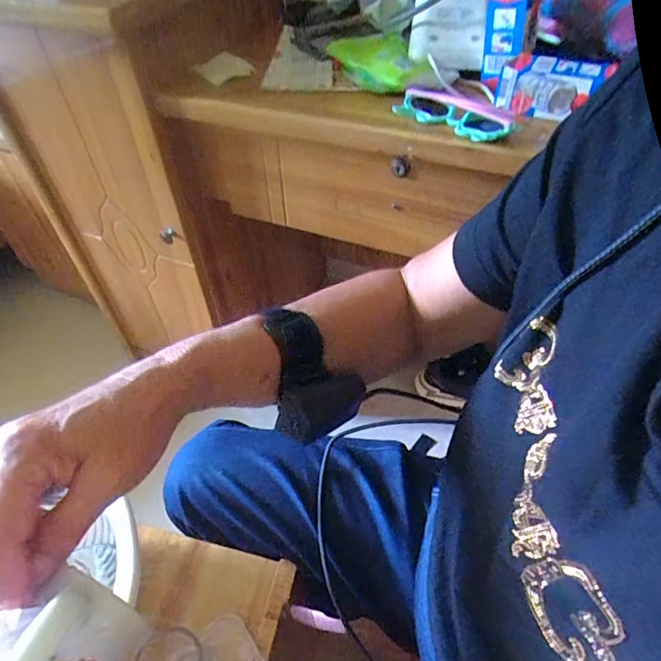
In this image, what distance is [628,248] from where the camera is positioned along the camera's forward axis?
0.752 feet

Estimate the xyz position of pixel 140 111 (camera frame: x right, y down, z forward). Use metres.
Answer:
(-0.226, -0.260, 0.542)

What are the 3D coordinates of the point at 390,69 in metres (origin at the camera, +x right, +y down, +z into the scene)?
(0.066, -0.291, 0.517)

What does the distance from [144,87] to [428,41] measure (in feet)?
1.10

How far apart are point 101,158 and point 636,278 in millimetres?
655

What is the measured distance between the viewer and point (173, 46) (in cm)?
59.0

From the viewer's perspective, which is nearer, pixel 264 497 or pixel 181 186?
pixel 264 497

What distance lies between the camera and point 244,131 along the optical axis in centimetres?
55.2

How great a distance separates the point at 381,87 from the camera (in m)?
0.52

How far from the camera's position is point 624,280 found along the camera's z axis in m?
0.23

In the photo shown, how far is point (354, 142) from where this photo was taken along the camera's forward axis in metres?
0.49

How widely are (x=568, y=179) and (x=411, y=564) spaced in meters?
0.35

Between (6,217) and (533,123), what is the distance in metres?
1.18

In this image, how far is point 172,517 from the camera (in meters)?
0.48

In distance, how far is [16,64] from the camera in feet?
1.92

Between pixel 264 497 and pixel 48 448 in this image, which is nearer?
pixel 48 448

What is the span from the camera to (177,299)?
2.711 feet

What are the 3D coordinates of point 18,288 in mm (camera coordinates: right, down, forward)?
(-864, -116, 1247)

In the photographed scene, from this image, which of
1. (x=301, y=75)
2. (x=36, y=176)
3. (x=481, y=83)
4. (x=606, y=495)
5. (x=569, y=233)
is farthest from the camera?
(x=36, y=176)

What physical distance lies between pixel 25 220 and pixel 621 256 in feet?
4.03

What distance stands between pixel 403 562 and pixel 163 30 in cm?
65.2

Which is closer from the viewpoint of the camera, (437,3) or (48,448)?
(48,448)

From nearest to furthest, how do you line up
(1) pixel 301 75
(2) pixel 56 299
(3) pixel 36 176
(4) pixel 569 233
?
1. (4) pixel 569 233
2. (1) pixel 301 75
3. (3) pixel 36 176
4. (2) pixel 56 299
